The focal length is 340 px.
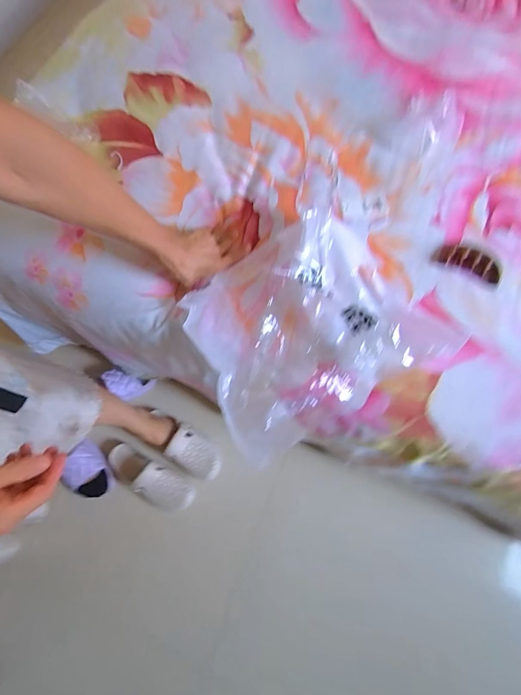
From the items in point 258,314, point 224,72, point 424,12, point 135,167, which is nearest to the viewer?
point 258,314

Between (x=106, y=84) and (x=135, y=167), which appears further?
(x=106, y=84)

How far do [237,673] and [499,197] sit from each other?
4.440ft

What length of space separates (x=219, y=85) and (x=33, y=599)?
1.452 meters

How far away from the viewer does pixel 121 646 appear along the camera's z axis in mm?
988

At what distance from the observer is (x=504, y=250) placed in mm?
550

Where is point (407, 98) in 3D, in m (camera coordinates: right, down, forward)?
(0.277, -0.470, 0.648)

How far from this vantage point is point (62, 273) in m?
0.569

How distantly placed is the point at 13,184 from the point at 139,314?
0.285m

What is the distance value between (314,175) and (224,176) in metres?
0.155

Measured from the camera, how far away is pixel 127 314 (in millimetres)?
564

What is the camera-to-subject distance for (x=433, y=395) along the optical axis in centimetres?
49.4

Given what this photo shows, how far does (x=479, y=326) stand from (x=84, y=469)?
0.941 m

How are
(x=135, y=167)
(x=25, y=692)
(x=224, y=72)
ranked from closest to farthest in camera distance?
1. (x=135, y=167)
2. (x=224, y=72)
3. (x=25, y=692)

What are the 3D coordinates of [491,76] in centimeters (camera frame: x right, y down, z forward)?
(45.8, -53.7, 68.1)

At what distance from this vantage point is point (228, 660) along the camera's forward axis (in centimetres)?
101.9

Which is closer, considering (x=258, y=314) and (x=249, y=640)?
(x=258, y=314)

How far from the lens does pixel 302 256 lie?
0.457m

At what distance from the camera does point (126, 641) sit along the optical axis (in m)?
1.005

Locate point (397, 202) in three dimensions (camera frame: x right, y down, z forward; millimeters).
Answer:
(233, -248, 586)

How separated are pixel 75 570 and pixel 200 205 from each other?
3.988ft

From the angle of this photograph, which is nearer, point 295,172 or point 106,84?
point 295,172

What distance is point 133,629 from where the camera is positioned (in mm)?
1034
